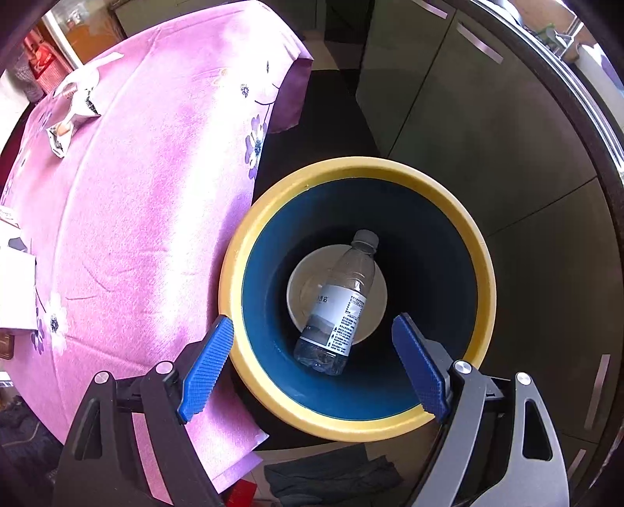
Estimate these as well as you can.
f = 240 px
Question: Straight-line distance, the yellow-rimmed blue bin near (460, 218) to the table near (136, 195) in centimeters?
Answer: 25.3 centimetres

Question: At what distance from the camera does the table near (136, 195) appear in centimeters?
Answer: 13.0 centimetres

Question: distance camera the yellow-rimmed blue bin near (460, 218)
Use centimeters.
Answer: 17.8 centimetres

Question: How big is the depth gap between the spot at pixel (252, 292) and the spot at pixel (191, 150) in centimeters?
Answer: 6.7 centimetres

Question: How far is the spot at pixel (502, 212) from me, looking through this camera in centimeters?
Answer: 32.7 centimetres

